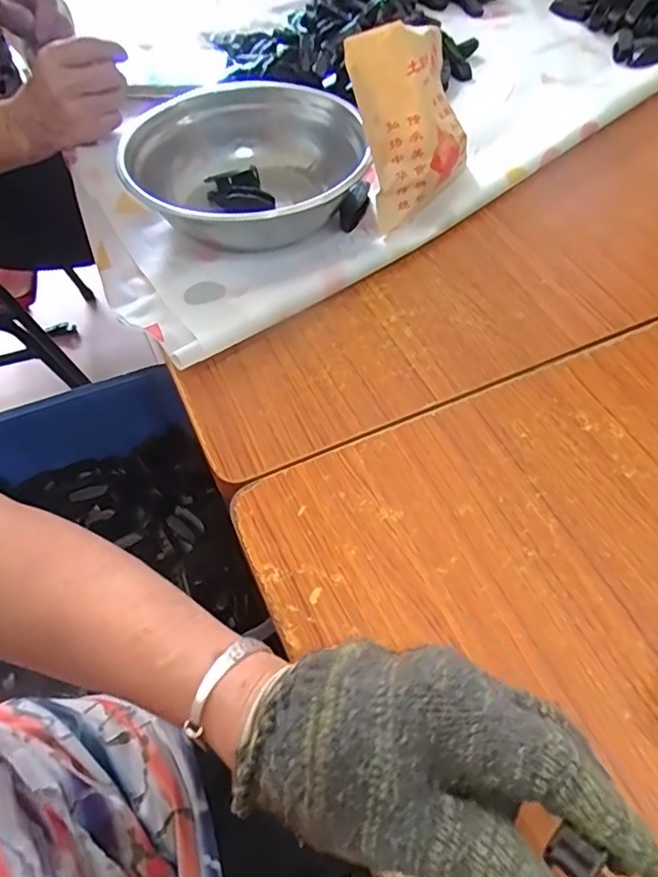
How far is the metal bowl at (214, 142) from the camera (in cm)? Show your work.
Edge pixels: (115, 165), (370, 165)
Real size ≈ 21.9 cm
Size in pixels = 370 - 115 = 255 px
Focal length ≈ 560 px
Depth = focal length × real size / size in pixels = 560 × 21.9 / 255 = 48.1 cm
